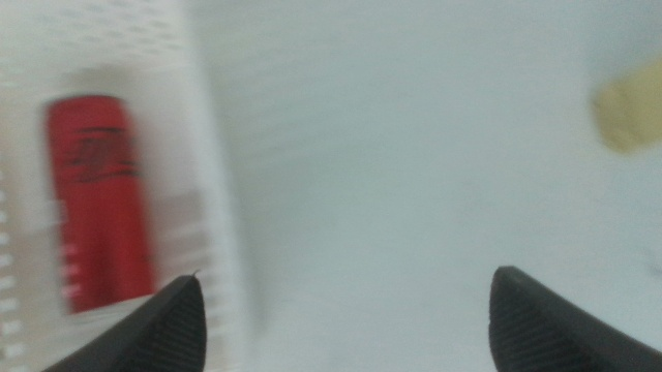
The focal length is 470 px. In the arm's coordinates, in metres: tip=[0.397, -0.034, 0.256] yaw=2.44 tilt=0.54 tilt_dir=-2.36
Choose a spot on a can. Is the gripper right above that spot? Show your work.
Can: at (98, 202)
Going straight down, the gripper lands at: (326, 274)
Gap right in the image ≈ -0.149 m
Gap up in the image ≈ 0.056 m
Image right, in the arm's axes = (cos(yaw), sin(yaw)) = (cos(2.44), sin(2.44)) = (-0.764, 0.645)
Image up, in the arm's axes = (-sin(yaw), cos(yaw)) = (-0.645, -0.764)
Move = gap right × image right + gap up × image up = -0.149 × (-0.764, 0.645) + 0.056 × (-0.645, -0.764) = (0.078, -0.139) m
Goal = tip + move = (0.397, -0.034) + (0.078, -0.139) = (0.475, -0.173) m
Length of the move = √(0.078² + (-0.139)²) = 0.159 m
Lined up (within 0.02 m)? 0.159 ≥ 0.02, so no
